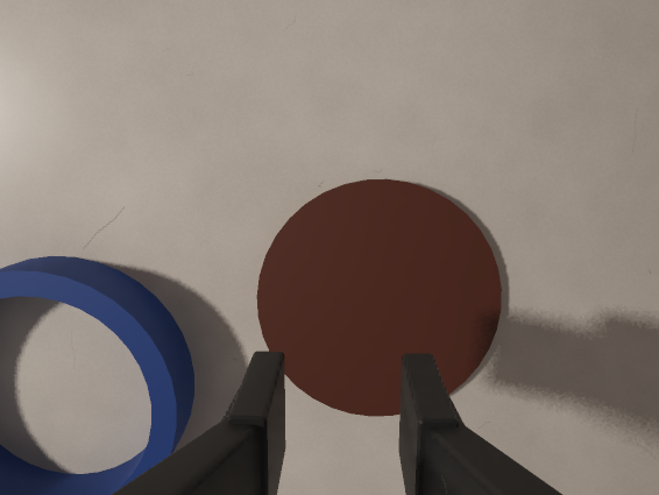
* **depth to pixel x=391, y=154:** 0.195 m
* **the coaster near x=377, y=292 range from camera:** 0.200 m
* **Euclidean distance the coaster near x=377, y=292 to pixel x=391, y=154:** 0.048 m
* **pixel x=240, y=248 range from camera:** 0.202 m
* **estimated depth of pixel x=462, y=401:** 0.211 m
